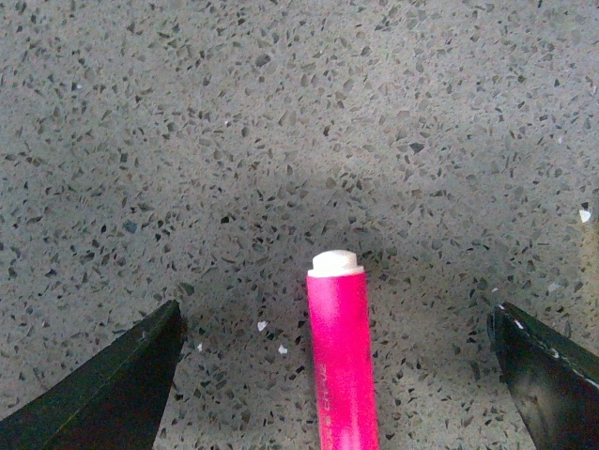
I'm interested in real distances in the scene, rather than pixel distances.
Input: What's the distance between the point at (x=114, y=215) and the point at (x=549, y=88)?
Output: 13.2 cm
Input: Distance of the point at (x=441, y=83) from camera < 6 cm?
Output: No
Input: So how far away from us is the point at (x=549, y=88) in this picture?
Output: 10.9 cm
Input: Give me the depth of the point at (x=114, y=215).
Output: 10.5 cm
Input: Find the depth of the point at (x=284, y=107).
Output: 10.8 cm
